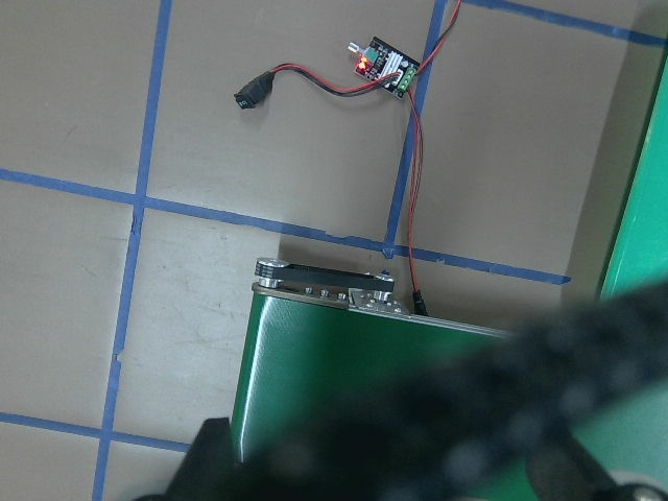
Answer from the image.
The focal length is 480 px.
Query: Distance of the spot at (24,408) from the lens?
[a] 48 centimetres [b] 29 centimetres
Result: [a]
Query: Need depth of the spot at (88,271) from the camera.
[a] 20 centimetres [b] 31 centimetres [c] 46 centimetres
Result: [c]
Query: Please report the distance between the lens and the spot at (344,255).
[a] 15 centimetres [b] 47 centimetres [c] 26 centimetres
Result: [b]
